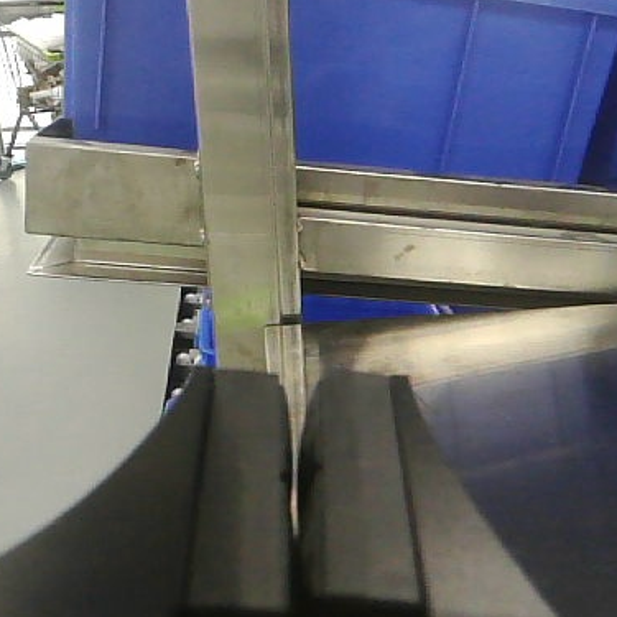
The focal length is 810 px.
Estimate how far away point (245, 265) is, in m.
0.537
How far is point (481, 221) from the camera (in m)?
0.587
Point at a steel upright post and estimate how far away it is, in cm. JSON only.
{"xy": [245, 137], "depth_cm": 51.1}
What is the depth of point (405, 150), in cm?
66.9
